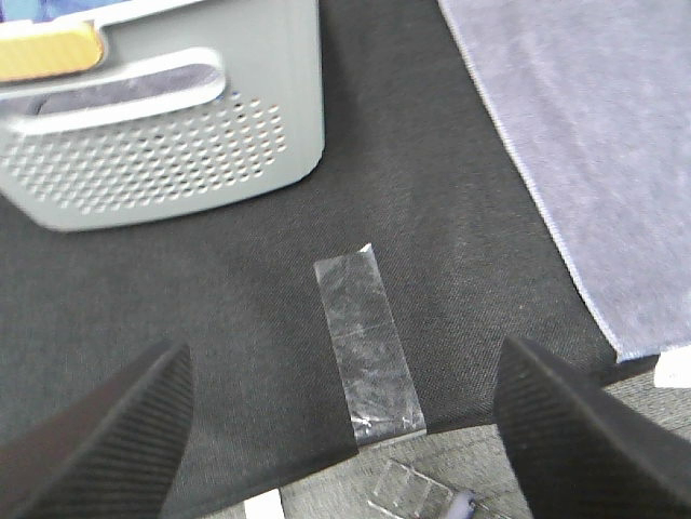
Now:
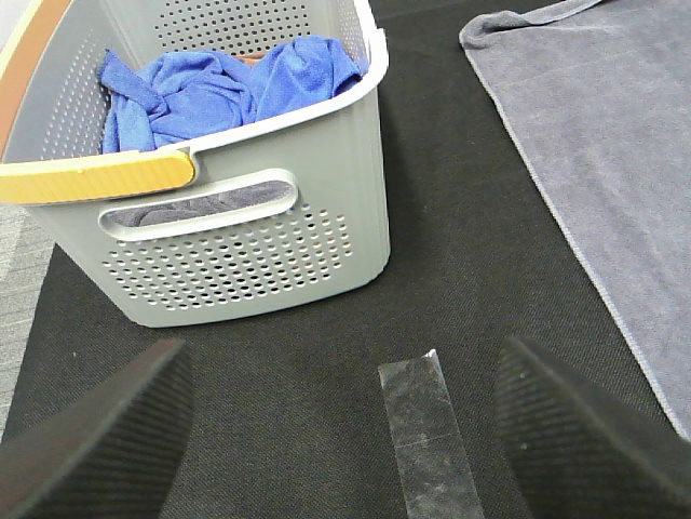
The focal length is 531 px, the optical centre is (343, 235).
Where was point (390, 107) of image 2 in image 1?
out of view
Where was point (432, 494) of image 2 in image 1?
[368, 379]
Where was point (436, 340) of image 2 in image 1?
[371, 235]
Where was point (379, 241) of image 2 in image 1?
[314, 134]
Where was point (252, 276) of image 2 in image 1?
[176, 173]
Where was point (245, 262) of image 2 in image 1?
[168, 157]
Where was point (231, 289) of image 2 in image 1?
[153, 187]
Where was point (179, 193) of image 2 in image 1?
[85, 76]
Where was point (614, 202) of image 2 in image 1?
[546, 93]
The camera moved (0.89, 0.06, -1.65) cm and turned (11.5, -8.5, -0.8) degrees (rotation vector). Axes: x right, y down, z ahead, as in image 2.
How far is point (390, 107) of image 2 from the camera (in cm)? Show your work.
In image 1: out of view, so can't triangulate
Estimated depth ≈ 59.2 cm
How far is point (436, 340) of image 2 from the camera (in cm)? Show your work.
In image 1: (371, 235)
Lens distortion: small
Without the rotation = (371, 235) rotated by (-11.5, 8.5, 0.8) degrees = (452, 345)
Parallax in x = 452 − 436 = 16 px
Pixels from centre = 452 − 343 = 109 px
Depth = (focal length × move right − pixels from centre × move ahead) / parallax = (531 × 0.89 − 109 × (-1.65)) / 16 = (472.59 − (-179.85)) / 16 = 652.44 / 16 = 40.8 cm
